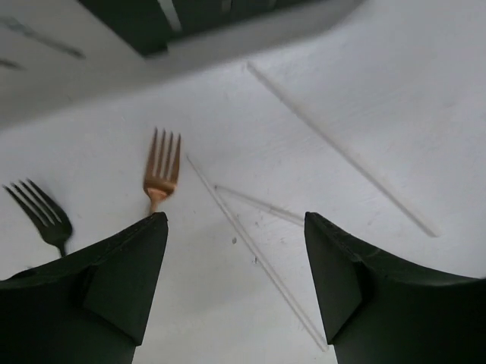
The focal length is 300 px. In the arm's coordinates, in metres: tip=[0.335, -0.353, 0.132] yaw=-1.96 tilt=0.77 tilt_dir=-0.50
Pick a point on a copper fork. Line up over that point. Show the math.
Copper fork: at (159, 182)
Spot straight below the gripper: (225, 190)
Gap right in the image: about -0.053 m
Gap up in the image: about 0.008 m
Image right, in the arm's axes = (cos(yaw), sin(yaw)) = (cos(-1.96), sin(-1.96)) = (-0.379, -0.925)
Image up, in the arm's axes = (-sin(yaw), cos(yaw)) = (0.925, -0.379)
Move = gap right * image right + gap up * image up = -0.053 * (-0.379, -0.925) + 0.008 * (0.925, -0.379) = (0.027, 0.046) m
Target = tip + move = (0.335, -0.353) + (0.027, 0.046) = (0.362, -0.307) m
Distance to move = sqrt(0.027^2 + 0.046^2) = 0.053 m
Lined up to begin with (within 0.02 m)? 0.053 >= 0.02, so no
